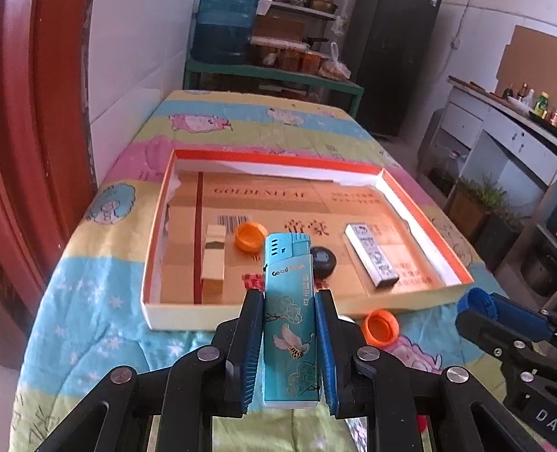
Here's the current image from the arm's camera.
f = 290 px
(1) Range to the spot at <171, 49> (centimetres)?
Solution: ~67.0 centimeters
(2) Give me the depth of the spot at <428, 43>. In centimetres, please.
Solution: ~185.3 centimeters
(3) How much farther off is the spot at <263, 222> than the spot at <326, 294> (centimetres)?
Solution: ~18.2 centimeters
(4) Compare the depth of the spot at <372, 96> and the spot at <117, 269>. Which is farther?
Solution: The spot at <372, 96>
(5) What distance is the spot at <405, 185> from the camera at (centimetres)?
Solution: ~47.2 centimeters
